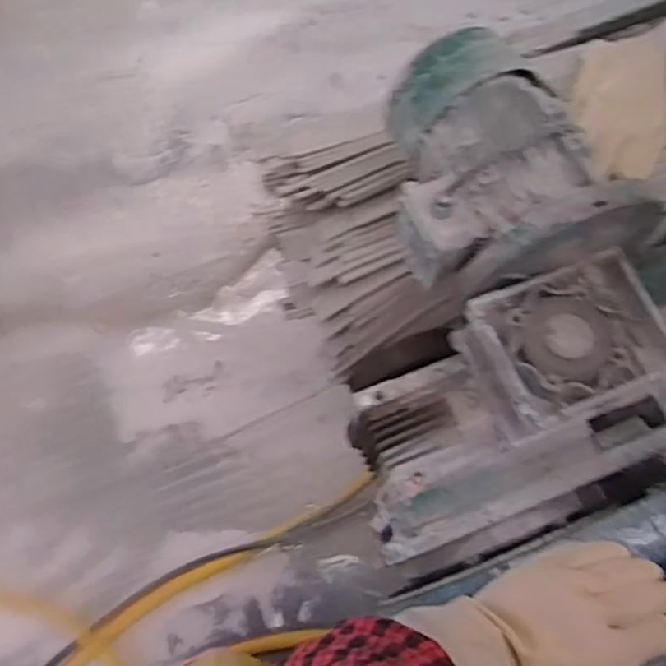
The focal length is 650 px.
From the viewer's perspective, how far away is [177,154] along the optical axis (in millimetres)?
1611

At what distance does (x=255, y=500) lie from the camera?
4.293ft

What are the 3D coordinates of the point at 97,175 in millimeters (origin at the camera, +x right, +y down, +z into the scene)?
(-566, -377, 1552)

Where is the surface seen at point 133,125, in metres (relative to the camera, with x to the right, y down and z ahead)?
(-0.490, -0.507, 1.593)

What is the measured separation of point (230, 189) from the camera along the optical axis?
60.47 inches

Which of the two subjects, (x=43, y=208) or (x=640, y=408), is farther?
(x=43, y=208)

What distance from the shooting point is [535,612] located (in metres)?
0.507

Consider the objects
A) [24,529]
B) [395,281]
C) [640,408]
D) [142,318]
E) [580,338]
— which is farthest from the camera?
[142,318]

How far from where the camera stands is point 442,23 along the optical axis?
168.9 centimetres

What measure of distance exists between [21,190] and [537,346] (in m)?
1.334

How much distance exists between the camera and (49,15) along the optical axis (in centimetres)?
173.9

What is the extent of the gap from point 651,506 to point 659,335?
0.145 meters

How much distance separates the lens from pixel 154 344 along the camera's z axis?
1.398 meters

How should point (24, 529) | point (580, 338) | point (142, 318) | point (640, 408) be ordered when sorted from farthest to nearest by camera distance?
1. point (142, 318)
2. point (24, 529)
3. point (640, 408)
4. point (580, 338)

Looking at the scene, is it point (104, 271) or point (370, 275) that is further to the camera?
point (104, 271)

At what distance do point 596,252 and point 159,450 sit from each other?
3.217ft

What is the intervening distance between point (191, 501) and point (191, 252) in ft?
1.847

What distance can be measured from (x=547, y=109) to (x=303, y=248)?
356mm

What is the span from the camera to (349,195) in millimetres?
807

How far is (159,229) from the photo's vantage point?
4.986 feet

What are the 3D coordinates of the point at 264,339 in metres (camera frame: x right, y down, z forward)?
(-0.148, 0.016, 1.395)

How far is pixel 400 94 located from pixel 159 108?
1.187 m

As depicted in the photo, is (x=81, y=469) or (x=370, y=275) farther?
(x=81, y=469)
